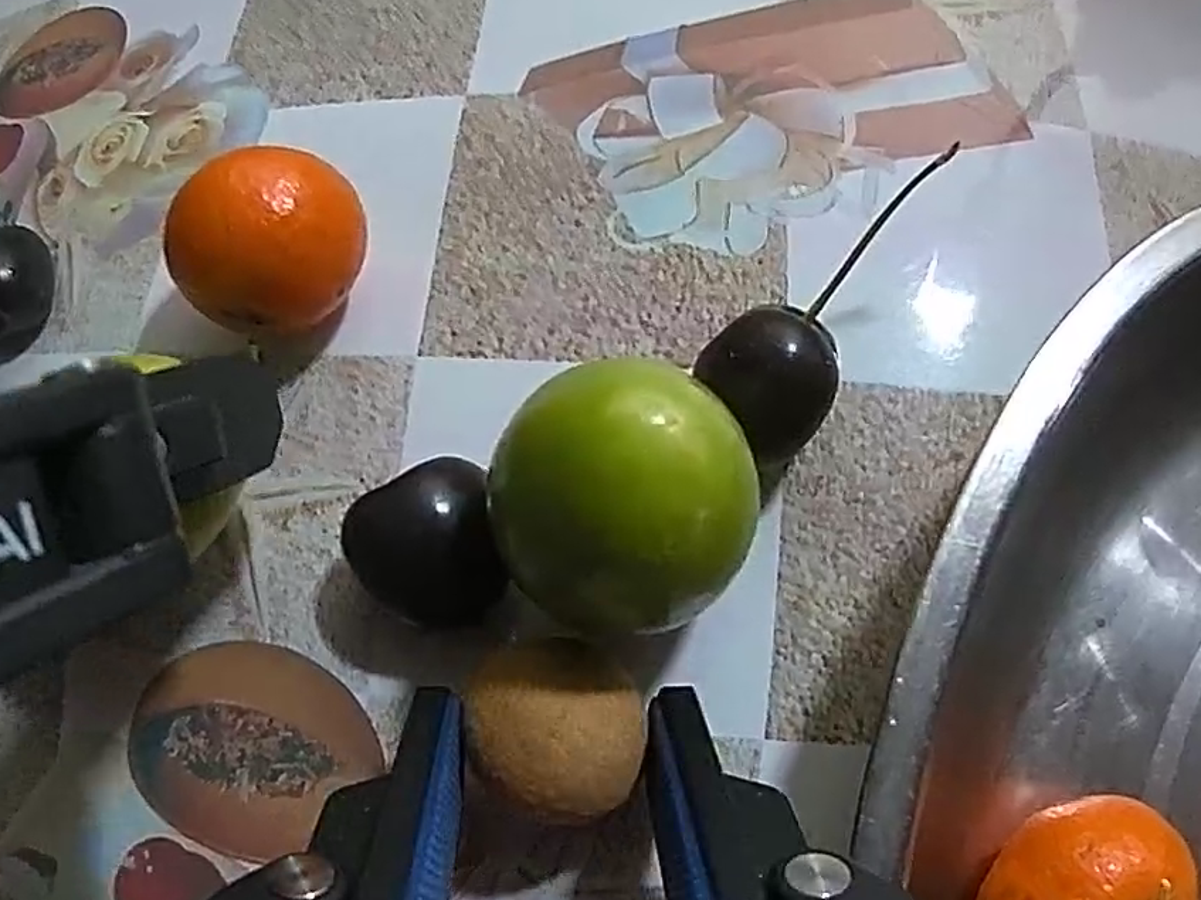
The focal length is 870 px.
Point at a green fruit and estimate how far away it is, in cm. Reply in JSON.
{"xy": [623, 492], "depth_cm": 9.3}
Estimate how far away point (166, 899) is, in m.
0.140
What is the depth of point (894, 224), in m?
0.150
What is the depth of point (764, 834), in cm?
8.7
